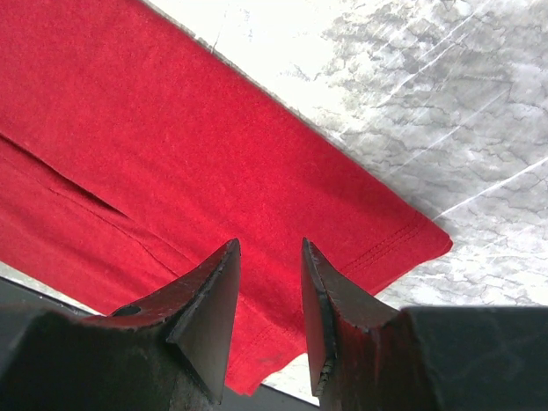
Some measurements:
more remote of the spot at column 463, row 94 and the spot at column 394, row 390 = the spot at column 463, row 94
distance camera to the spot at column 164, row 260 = 9.4 inches
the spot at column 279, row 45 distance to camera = 6.3 inches
